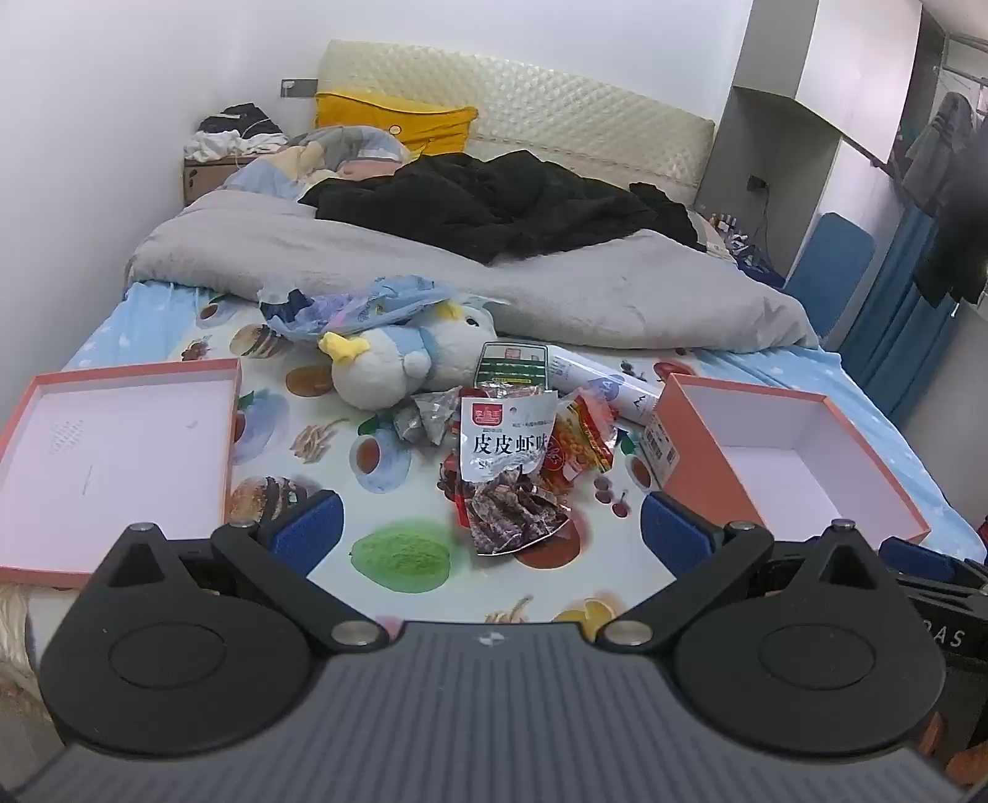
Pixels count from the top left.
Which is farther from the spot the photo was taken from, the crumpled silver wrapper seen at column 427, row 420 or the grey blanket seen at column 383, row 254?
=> the grey blanket
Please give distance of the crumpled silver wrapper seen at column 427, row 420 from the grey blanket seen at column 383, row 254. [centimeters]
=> 38.8 cm
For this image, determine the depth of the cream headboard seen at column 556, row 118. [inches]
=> 69.1 in
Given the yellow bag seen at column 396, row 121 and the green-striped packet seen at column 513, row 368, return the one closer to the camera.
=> the green-striped packet
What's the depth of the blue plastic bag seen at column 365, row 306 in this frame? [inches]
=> 21.8 in
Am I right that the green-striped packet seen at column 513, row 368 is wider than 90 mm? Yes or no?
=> no
